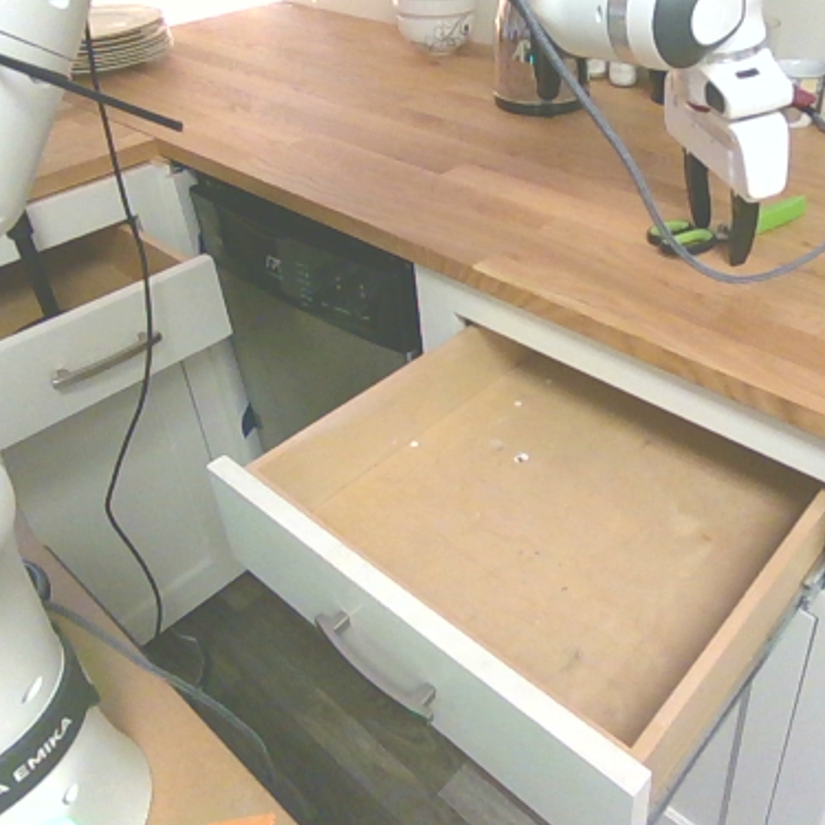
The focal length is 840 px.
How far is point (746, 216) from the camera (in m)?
0.82
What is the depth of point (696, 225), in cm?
92.5
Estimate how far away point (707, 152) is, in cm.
82.3
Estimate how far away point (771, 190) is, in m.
0.76
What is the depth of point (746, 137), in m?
0.73
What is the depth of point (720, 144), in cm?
78.9
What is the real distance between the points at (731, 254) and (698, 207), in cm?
8.6
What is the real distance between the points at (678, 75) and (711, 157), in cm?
8.7
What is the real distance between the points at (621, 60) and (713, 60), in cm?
9.4
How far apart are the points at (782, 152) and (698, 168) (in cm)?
15.4
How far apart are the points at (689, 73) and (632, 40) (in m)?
0.11
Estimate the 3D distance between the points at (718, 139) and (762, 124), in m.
0.06
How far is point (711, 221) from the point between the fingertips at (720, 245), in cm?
4.2
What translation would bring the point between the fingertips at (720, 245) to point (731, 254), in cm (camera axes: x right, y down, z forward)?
0.1, 1.2, -4.7
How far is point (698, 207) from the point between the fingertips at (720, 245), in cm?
4.9
